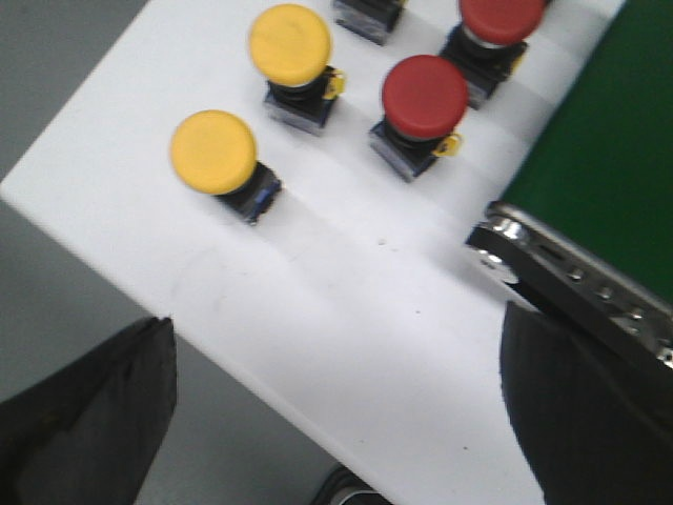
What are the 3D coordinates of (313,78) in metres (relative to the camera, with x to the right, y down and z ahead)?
(-0.011, -0.068, 0.234)

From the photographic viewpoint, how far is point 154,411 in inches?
3.91

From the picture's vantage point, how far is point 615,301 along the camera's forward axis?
0.730ft

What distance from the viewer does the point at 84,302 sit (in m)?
1.025

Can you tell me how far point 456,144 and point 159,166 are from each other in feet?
0.554

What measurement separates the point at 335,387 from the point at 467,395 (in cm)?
7.0

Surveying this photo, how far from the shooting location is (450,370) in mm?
277

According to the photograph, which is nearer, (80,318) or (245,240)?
(245,240)

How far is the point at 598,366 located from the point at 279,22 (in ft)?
0.661

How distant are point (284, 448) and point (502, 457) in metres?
0.772

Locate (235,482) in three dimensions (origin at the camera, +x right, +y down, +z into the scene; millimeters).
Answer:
(-189, 468, 961)

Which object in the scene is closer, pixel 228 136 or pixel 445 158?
pixel 228 136

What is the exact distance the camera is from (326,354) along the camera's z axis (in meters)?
0.280

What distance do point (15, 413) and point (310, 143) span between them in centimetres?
24.6

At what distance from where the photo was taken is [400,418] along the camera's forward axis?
27.3cm

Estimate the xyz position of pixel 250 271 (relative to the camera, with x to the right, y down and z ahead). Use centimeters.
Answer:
(-4.9, 2.4, 28.9)

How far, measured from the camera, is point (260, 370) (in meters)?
0.279

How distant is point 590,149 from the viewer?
226 mm

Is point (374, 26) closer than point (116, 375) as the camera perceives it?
No

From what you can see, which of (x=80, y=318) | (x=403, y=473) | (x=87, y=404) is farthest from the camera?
(x=80, y=318)

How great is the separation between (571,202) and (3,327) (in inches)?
43.90

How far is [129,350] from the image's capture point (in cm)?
9.1

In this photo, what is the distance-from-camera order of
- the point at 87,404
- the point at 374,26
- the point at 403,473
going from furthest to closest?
1. the point at 374,26
2. the point at 403,473
3. the point at 87,404
